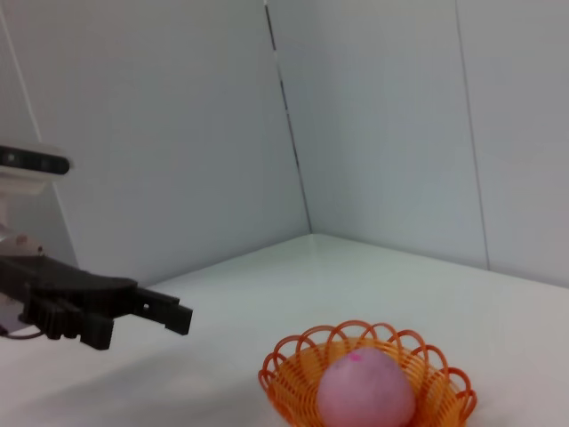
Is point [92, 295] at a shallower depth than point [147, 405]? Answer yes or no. Yes.
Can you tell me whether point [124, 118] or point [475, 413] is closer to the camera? Point [475, 413].
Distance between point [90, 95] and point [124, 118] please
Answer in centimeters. About 5.7 centimetres.
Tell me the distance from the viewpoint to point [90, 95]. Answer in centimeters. About 78.8 centimetres.
